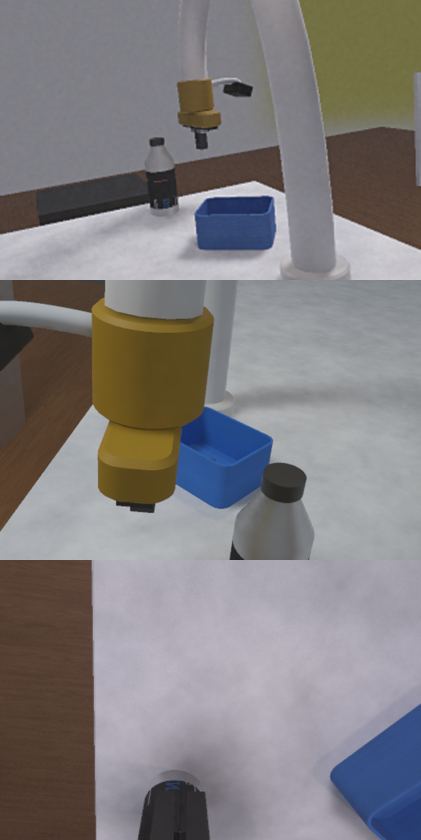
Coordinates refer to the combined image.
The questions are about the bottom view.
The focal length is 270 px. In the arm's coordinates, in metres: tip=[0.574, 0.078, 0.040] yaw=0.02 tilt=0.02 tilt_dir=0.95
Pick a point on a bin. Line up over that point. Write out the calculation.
Bin: pixel (402, 771)
Where the gripper would land: (180, 706)
Gap right in the picture ≈ 0.173 m
Gap up in the picture ≈ -0.035 m
Picture right, in the arm's axes = (cos(yaw), sin(yaw)) = (cos(0.02), sin(0.02)) = (1.000, 0.020)
Picture up, in the arm's axes = (-sin(yaw), cos(yaw)) = (-0.020, 1.000)
Move = gap right × picture right + gap up × picture up = 0.173 × (1.000, 0.020) + (-0.035) × (-0.020, 1.000) = (0.174, -0.032) m
Goal = tip + move = (0.574, 0.078) + (0.174, -0.032) = (0.748, 0.046) m
Length of the move = √(0.174² + (-0.032)²) = 0.177 m
Lined up before moving (within 0.02 m)? 0.177 ≥ 0.02, so no
